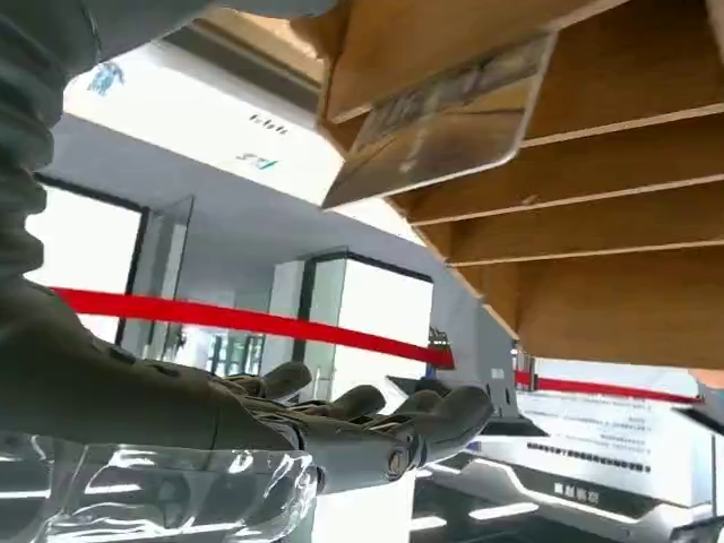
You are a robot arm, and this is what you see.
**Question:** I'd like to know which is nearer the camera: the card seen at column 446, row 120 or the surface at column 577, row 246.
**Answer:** card seen at column 446, row 120

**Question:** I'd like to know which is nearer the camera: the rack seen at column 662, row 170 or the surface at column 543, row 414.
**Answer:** rack seen at column 662, row 170

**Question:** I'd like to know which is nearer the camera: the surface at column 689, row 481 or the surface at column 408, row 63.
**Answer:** surface at column 408, row 63

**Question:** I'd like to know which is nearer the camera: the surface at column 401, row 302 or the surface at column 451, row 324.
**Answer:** surface at column 451, row 324

